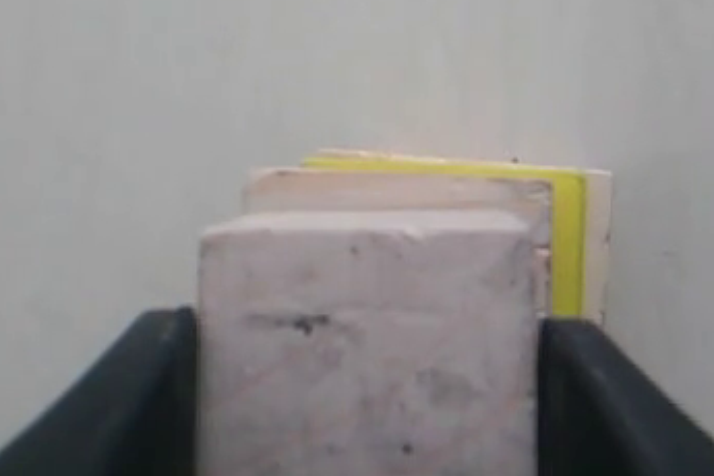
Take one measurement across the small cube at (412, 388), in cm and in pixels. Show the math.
Actual size ≈ 3.8 cm
Edge pixels: (200, 387), (534, 390)
Apparent size = √((534 - 200)² + (390 - 387)²) = 334 px
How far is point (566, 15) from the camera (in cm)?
34.8
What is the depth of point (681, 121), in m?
0.339
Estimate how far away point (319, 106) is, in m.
0.359
